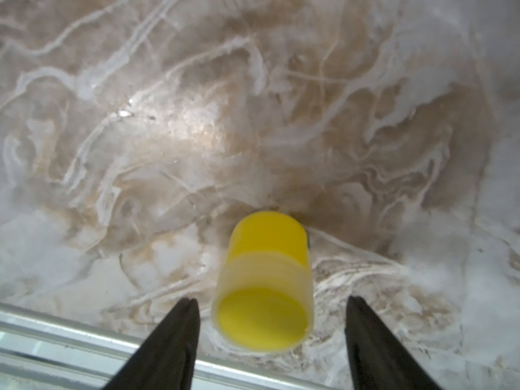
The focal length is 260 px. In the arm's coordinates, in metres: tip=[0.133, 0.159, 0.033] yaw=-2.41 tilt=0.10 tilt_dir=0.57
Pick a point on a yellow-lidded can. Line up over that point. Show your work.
Yellow-lidded can: at (263, 300)
Going straight down, the gripper lands at: (274, 310)
Error right in the image ~ -0.003 m
Error up in the image ~ 0.016 m
Image right, in the arm's axes = (cos(yaw), sin(yaw)) = (cos(-2.41), sin(-2.41)) = (-0.744, -0.668)
Image up, in the arm's axes = (-sin(yaw), cos(yaw)) = (0.668, -0.744)
Move = error right * image right + error up * image up = -0.003 * (-0.744, -0.668) + 0.016 * (0.668, -0.744) = (0.013, -0.010) m
Target = tip + move = (0.133, 0.159) + (0.013, -0.010) = (0.146, 0.149) m
Distance to move = sqrt(0.013**2 + (-0.010)**2) = 0.016 m
Lined up already (within 0.02 m)? 0.016 < 0.02, so yes
